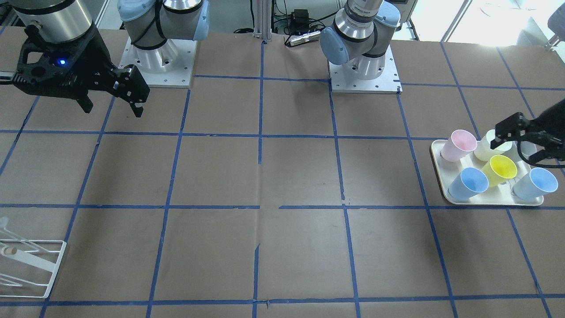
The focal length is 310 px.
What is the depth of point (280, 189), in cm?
88.2
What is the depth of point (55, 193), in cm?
84.0
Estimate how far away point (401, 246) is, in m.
0.818
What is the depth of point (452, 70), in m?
1.158
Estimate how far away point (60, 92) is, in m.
0.393
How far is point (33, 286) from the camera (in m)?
0.720
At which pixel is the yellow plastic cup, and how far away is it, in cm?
(501, 168), 89.4 cm
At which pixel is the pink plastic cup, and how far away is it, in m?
(460, 142), 0.938 m
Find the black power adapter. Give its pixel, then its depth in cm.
(301, 15), 225.9 cm
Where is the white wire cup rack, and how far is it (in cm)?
(11, 252), 59.9 cm
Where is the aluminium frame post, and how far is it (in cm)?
(262, 30), 116.0 cm
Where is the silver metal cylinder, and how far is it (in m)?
(296, 40), 1.171 m
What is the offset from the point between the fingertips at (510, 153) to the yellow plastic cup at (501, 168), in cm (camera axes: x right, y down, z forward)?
13.5, 4.0, 21.8
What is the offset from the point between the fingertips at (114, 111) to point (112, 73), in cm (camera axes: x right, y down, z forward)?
4.3, -4.5, -8.5
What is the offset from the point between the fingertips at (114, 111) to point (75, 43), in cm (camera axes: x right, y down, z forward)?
3.6, -6.2, -15.8
